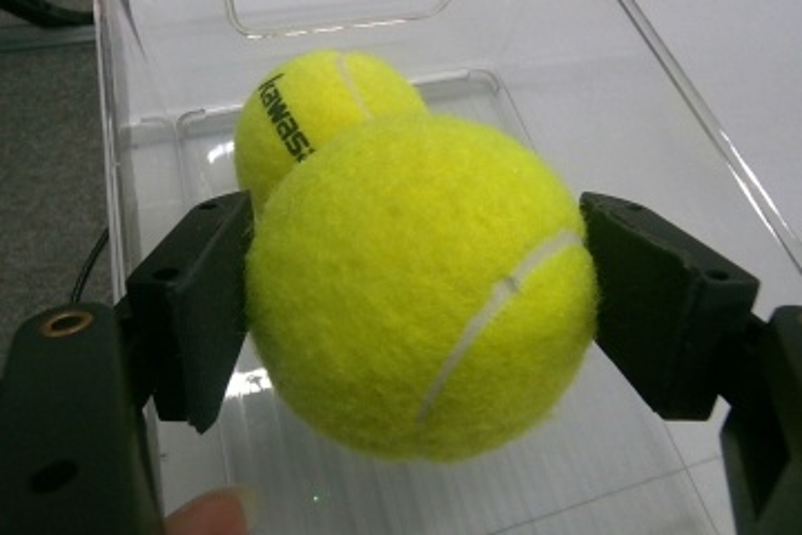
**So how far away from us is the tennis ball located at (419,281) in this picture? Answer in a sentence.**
That's 0.079 meters.

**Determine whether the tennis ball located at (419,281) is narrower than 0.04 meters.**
Nope

